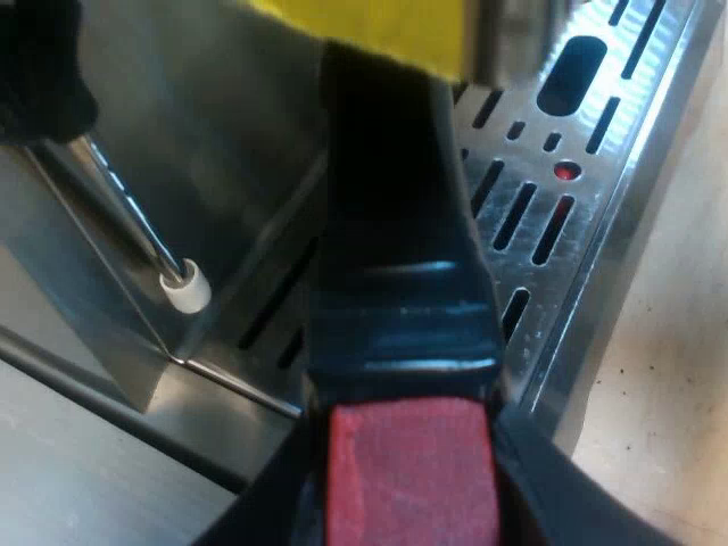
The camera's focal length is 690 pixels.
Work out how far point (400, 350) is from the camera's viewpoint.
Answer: Somewhere near 8.7 cm.
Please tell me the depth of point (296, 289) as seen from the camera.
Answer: It's about 25.1 cm away.
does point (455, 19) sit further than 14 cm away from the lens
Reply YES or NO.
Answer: NO
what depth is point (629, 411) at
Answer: I'd estimate 28.3 cm.
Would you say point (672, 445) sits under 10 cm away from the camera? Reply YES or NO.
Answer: NO
